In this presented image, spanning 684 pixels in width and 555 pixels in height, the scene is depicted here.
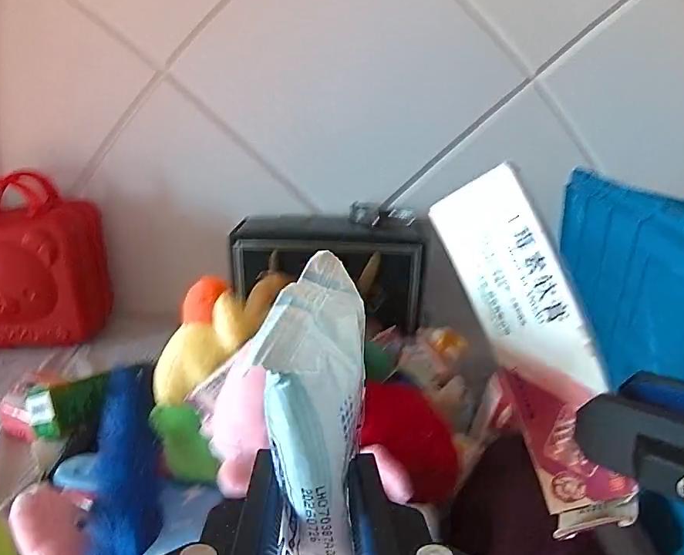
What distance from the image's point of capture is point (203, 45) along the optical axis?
67.2 cm

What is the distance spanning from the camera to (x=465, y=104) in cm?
70.9

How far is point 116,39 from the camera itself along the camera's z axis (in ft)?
2.16

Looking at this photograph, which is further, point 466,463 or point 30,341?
point 30,341

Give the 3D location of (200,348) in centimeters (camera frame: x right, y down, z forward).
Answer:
(-11.4, 5.6, 36.8)

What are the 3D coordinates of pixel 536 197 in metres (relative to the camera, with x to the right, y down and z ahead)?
(0.330, -0.143, 0.756)

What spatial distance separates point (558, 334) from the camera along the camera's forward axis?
0.375ft

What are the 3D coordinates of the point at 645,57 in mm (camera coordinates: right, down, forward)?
(547, -417, 661)

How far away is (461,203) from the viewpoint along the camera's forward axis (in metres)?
0.13

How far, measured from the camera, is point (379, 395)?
34.0 cm

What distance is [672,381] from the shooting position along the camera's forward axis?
108mm

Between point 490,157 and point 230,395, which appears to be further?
point 490,157

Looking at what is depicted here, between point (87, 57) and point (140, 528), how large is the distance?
749mm

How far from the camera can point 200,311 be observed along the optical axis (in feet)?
1.23

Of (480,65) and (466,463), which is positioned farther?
(480,65)

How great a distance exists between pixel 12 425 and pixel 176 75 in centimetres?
57.3

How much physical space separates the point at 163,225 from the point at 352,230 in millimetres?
333

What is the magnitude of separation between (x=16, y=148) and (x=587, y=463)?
943 millimetres

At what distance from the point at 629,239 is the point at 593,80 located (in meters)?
0.45

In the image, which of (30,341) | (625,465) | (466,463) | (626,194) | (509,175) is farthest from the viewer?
(30,341)

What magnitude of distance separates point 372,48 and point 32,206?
581 mm

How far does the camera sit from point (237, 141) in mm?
728

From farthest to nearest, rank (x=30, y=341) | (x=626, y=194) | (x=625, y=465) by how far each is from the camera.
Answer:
(x=30, y=341) → (x=626, y=194) → (x=625, y=465)
